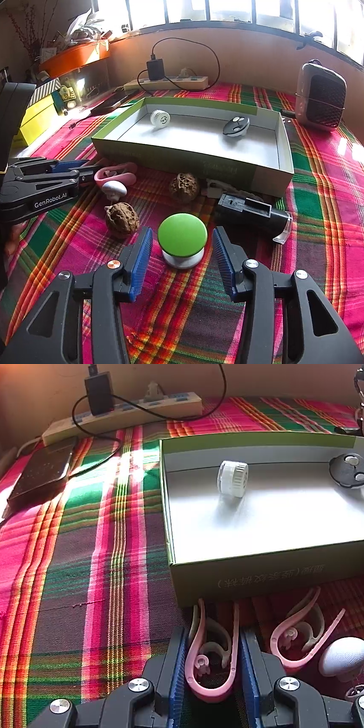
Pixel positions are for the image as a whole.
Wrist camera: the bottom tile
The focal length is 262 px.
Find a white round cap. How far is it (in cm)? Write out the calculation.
Position in the image: (233, 477)
Endpoints: (217, 478), (246, 483)
Size in the image = √((246 - 217)² + (483 - 478)²) = 29 px
True size ≈ 2.2 cm
Distance from the camera = focal length × true size / size in the image = 262 × 2.2 / 29 = 19.9 cm
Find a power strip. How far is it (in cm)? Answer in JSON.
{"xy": [127, 415], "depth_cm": 32.3}
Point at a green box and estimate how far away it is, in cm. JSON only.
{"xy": [297, 560], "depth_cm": 12.4}
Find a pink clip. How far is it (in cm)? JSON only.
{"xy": [209, 692], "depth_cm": 9.9}
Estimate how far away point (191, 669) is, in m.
0.105
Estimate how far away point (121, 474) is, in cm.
23.5
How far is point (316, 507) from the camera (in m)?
0.195
